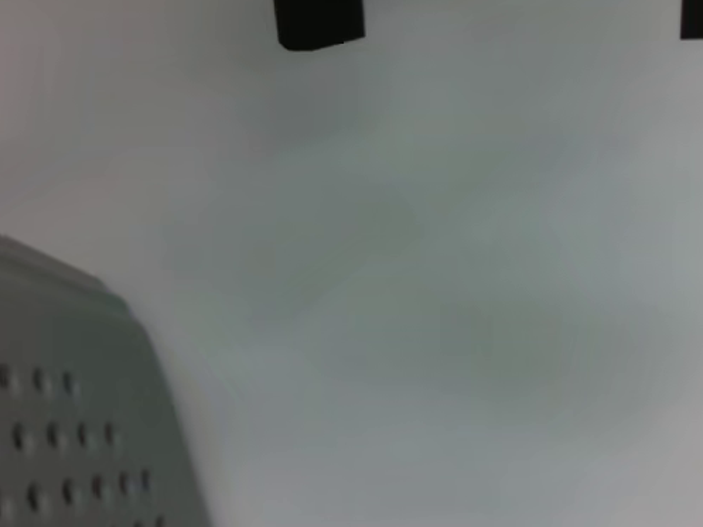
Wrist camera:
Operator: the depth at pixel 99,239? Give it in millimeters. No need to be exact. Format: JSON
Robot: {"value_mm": 229}
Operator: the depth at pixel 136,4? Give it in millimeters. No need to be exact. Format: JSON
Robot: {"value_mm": 238}
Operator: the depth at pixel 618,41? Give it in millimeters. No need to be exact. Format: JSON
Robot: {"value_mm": 211}
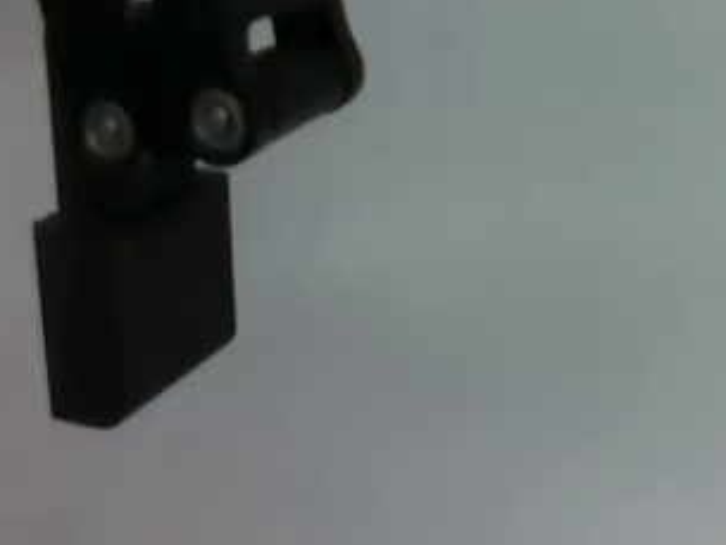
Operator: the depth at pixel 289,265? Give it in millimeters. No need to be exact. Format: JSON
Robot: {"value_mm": 213}
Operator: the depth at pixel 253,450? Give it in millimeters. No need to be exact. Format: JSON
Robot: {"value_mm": 209}
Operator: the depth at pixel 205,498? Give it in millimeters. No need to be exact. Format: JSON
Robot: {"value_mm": 209}
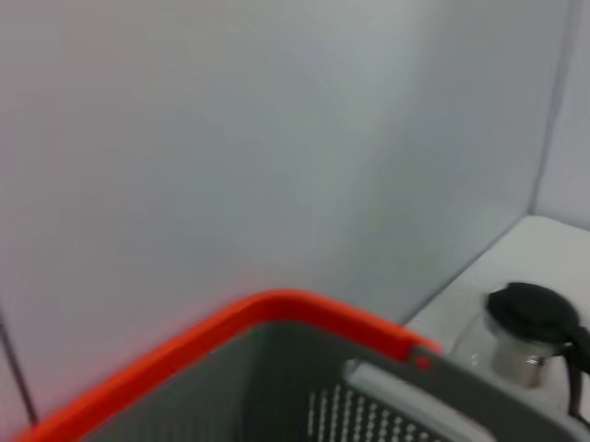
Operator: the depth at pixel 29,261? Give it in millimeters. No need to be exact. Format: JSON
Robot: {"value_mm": 283}
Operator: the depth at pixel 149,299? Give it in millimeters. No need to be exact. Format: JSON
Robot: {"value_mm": 351}
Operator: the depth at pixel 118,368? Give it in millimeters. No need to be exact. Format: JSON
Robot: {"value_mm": 350}
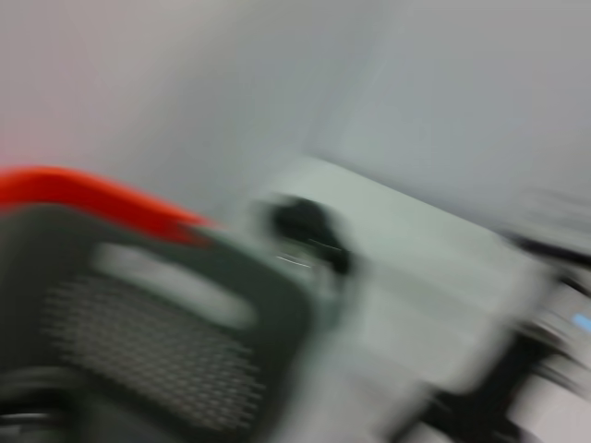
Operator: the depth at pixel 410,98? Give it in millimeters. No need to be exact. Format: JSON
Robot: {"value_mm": 869}
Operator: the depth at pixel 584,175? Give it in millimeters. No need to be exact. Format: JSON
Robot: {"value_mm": 807}
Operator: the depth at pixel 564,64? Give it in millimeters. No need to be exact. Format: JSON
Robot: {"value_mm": 758}
